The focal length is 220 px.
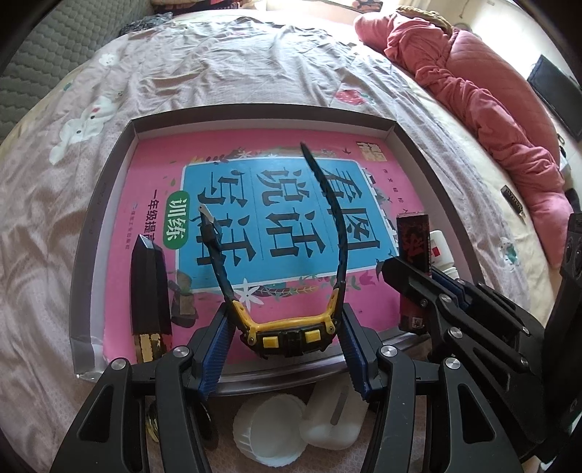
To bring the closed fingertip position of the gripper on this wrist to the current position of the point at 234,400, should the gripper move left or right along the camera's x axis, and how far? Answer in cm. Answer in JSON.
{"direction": "left", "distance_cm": 3.2}

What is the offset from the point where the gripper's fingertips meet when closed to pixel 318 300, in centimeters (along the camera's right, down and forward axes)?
(2.1, -0.1, 1.4)

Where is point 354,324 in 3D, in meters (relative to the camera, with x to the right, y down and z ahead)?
(0.031, 0.035, 0.097)

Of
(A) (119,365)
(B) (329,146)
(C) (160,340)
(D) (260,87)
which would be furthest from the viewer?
(D) (260,87)

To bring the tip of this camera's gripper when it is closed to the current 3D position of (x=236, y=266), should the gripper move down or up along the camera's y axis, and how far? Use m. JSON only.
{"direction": "up", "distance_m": 0.024}

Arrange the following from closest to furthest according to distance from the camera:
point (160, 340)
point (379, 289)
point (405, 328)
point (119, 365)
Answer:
point (119, 365)
point (160, 340)
point (405, 328)
point (379, 289)

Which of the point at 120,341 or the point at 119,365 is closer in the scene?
the point at 119,365

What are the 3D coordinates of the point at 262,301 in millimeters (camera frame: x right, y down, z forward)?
(-16, 33, 138)

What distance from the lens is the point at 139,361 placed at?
92mm

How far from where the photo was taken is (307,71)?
12.38 inches

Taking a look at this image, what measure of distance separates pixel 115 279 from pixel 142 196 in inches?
2.84

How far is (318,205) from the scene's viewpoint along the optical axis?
0.178 meters

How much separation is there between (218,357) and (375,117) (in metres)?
0.278

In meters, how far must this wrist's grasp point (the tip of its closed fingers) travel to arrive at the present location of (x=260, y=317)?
0.018

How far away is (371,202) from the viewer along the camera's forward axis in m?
0.191

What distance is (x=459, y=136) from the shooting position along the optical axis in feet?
1.249

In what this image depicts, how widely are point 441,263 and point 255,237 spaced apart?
0.475ft

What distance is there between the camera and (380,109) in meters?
0.295

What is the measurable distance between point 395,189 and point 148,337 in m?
0.241

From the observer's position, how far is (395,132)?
0.226 metres

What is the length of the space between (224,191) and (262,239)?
53 millimetres

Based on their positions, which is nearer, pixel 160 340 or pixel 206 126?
pixel 160 340

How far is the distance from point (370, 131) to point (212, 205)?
0.674 feet

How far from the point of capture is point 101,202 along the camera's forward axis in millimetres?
127

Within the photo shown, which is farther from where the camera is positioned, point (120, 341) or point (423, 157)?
point (423, 157)

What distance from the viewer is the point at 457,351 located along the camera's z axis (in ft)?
0.222

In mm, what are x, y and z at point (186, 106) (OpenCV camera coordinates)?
(-134, -190, 231)
